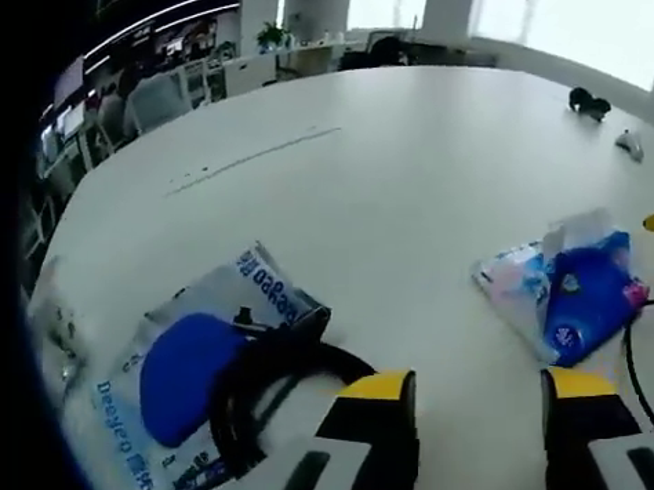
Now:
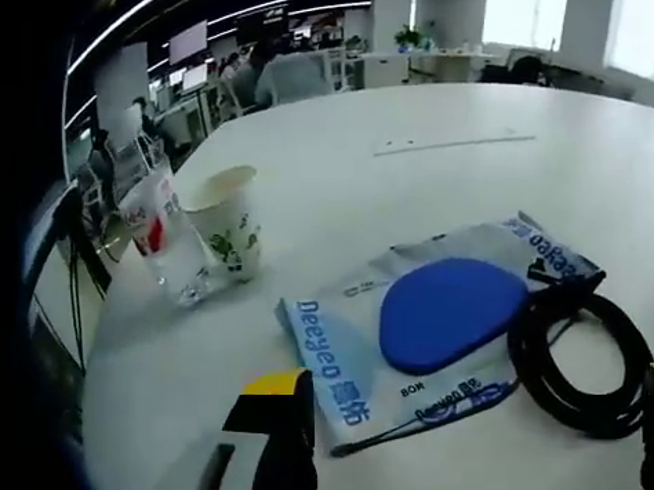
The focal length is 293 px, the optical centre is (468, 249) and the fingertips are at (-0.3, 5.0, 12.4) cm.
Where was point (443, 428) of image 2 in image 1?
out of view
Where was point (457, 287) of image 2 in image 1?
[187, 351]
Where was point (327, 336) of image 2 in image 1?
[118, 413]
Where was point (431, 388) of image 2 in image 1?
[179, 461]
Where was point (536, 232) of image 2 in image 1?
[261, 266]
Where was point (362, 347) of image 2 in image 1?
[137, 421]
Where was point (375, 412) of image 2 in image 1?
[155, 482]
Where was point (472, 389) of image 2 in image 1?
[204, 463]
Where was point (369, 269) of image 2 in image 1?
[134, 342]
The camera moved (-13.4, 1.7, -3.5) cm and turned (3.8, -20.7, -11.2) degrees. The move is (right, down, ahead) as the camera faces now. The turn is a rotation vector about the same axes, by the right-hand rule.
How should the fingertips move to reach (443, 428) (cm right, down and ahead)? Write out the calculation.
Same point in image 1: out of view, so can't triangulate
Estimated depth ≈ 14.0 cm
Right of the camera ≈ -1.4 cm
Down from the camera ≈ 9.9 cm
Offset = (right, down, depth) - fingertips = (-1.4, 9.9, 14.0) - (-0.3, 5.0, 12.4) = (-1.1, 4.9, 1.6) cm
Between the fingers? no
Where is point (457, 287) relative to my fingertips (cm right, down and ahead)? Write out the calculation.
Same point in image 1: (187, 351)
Lens distortion: too large to triangulate
Estimated depth ≈ 20.4 cm
Right of the camera = (x - centre x) × depth / focal length = (457 - 468) × 20.4 / 293 = -0.8 cm
Down from the camera = (y - centre y) × depth / focal length = (287 - 249) × 20.4 / 293 = 2.6 cm
Offset = (right, down, depth) - fingertips = (-0.8, 2.6, 20.4) - (-0.3, 5.0, 12.4) = (-0.5, -2.4, 8.0) cm
Between the fingers? no
